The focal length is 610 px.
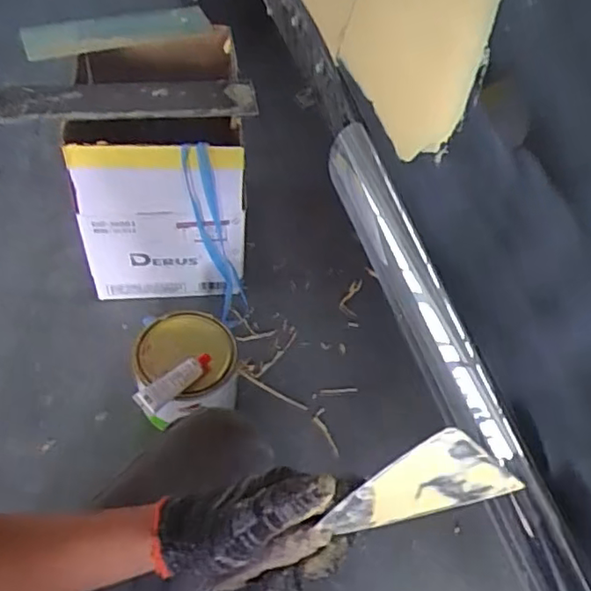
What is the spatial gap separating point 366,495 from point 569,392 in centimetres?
17.4

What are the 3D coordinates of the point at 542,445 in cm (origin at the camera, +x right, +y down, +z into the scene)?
(18.7, 11.4, 46.4)

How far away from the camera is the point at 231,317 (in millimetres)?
1156

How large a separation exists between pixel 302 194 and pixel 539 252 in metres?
1.028

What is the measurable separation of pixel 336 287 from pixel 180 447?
0.708 m

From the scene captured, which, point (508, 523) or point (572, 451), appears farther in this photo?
point (508, 523)

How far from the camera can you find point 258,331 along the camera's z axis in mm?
1152

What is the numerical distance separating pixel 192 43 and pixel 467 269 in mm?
796

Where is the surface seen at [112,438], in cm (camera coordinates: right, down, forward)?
(-33.6, 26.2, 111.9)

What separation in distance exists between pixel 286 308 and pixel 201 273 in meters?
0.186

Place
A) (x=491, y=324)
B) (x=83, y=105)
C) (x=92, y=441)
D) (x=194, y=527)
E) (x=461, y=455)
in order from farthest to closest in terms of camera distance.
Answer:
(x=92, y=441) → (x=83, y=105) → (x=491, y=324) → (x=194, y=527) → (x=461, y=455)

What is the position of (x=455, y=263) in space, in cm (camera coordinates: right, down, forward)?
(14.4, -2.9, 55.1)

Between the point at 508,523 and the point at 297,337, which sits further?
the point at 297,337

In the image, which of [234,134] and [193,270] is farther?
[193,270]

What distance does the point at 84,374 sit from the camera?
44.28 inches

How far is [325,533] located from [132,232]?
2.477 ft

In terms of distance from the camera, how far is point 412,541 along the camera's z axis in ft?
3.145

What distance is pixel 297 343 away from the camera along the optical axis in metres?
1.153

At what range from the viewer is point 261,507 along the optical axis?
360 mm

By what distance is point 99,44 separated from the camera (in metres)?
1.066

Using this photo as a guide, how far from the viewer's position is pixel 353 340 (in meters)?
1.149

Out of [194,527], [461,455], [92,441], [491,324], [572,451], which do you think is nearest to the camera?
[461,455]

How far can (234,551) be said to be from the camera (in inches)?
14.18
